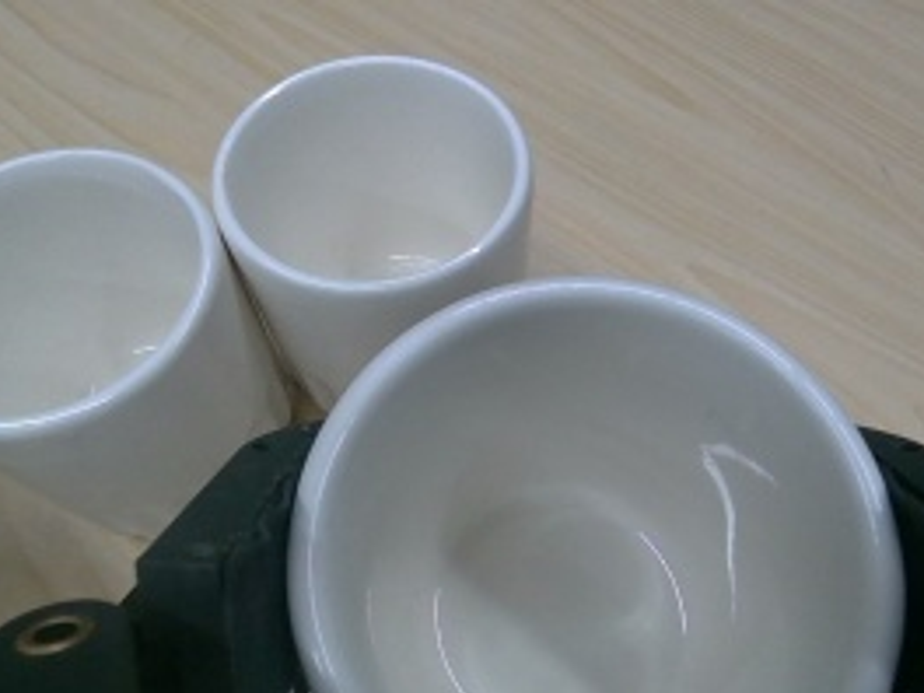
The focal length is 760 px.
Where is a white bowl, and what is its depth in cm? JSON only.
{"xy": [596, 586], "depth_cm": 10.4}
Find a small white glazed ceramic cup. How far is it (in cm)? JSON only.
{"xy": [61, 337], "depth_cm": 17.5}
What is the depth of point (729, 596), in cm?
9.5
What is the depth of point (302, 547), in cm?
7.8
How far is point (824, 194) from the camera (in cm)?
23.8
